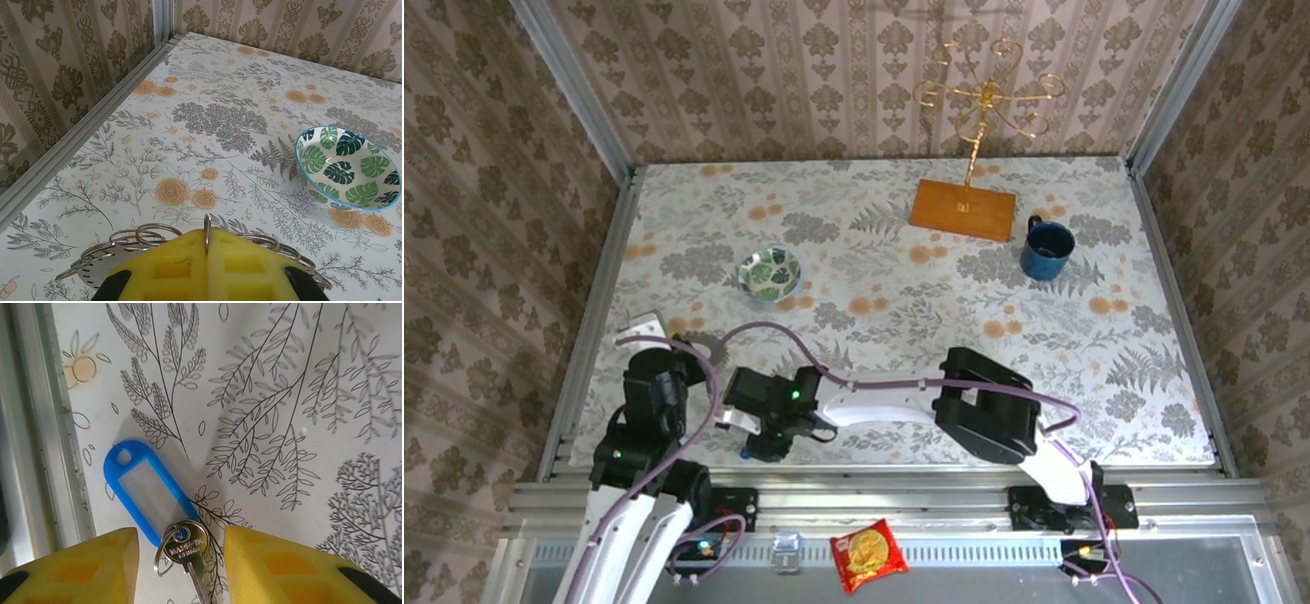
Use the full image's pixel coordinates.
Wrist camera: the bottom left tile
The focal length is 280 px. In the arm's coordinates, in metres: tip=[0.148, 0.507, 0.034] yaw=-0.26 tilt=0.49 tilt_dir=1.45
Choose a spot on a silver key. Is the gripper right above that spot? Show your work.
Silver key: at (186, 544)
Where the gripper would land: (183, 527)
Error right in the picture ≈ 0.001 m
Error up in the picture ≈ -0.007 m
Picture right, in the arm's axes = (cos(yaw), sin(yaw)) = (cos(-0.26), sin(-0.26)) = (0.966, -0.257)
Picture up, in the arm's axes = (-sin(yaw), cos(yaw)) = (0.257, 0.966)
Move = error right × picture right + error up × picture up = 0.001 × (0.966, -0.257) + (-0.007) × (0.257, 0.966) = (-0.001, -0.007) m
Target = tip + move = (0.148, 0.507) + (-0.001, -0.007) = (0.147, 0.500) m
Length of the move = √((-0.001)² + (-0.007)²) = 0.007 m
Lined up (within 0.02 m)? 0.007 < 0.02, so yes
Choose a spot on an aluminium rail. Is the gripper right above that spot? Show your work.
Aluminium rail: at (41, 406)
Where the gripper would land: (183, 527)
Error right in the picture ≈ -0.061 m
Error up in the picture ≈ 0.050 m
Picture right, in the arm's axes = (cos(yaw), sin(yaw)) = (cos(-0.26), sin(-0.26)) = (0.966, -0.257)
Picture up, in the arm's axes = (-sin(yaw), cos(yaw)) = (0.257, 0.966)
Move = error right × picture right + error up × picture up = -0.061 × (0.966, -0.257) + 0.050 × (0.257, 0.966) = (-0.046, 0.064) m
Target = tip + move = (0.148, 0.507) + (-0.046, 0.064) = (0.102, 0.571) m
Length of the move = √((-0.046)² + 0.064²) = 0.079 m
Lined up (within 0.02 m)? 0.079 ≥ 0.02, so no
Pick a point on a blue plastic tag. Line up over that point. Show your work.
Blue plastic tag: at (150, 488)
Where the gripper would land: (183, 527)
Error right in the picture ≈ -0.013 m
Error up in the picture ≈ 0.015 m
Picture right, in the arm's axes = (cos(yaw), sin(yaw)) = (cos(-0.26), sin(-0.26)) = (0.966, -0.257)
Picture up, in the arm's axes = (-sin(yaw), cos(yaw)) = (0.257, 0.966)
Move = error right × picture right + error up × picture up = -0.013 × (0.966, -0.257) + 0.015 × (0.257, 0.966) = (-0.009, 0.018) m
Target = tip + move = (0.148, 0.507) + (-0.009, 0.018) = (0.139, 0.525) m
Length of the move = √((-0.009)² + 0.018²) = 0.02012 m
Lined up before the move (within 0.02 m)? 0.02012 ≥ 0.02, so no
